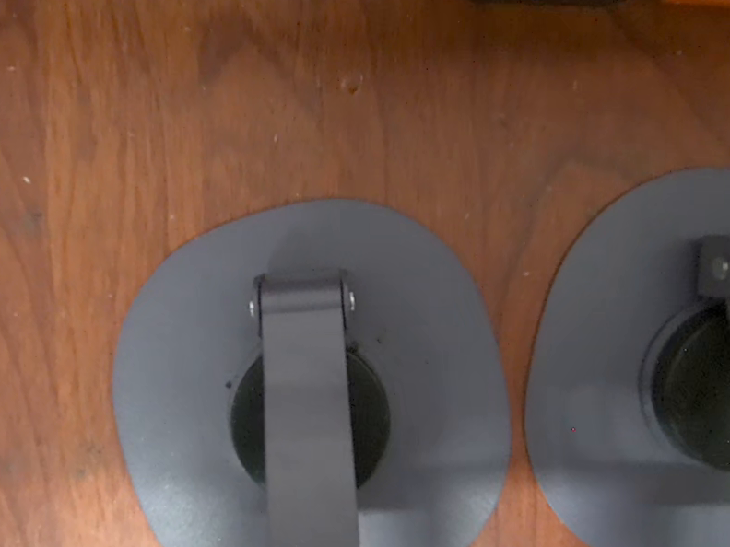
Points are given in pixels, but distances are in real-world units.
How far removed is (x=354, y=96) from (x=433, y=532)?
0.089 m

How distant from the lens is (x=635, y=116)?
5.36 inches

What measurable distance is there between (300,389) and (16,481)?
7.2cm

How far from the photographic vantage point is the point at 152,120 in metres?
0.130

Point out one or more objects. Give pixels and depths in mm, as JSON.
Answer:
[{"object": "opened phone stand", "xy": [307, 411], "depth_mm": 108}]

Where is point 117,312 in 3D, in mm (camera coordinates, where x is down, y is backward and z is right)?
(8, -131, -53)

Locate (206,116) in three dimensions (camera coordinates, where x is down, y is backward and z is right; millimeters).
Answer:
(-30, -131, -33)

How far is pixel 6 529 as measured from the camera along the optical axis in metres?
0.130

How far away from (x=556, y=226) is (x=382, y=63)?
0.048 meters

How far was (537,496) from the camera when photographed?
0.136 meters

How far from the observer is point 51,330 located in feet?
0.426

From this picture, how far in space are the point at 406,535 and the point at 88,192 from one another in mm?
97

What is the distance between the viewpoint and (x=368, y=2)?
0.434 feet

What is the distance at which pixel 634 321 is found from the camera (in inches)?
5.34

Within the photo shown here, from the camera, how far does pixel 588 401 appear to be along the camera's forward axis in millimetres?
135
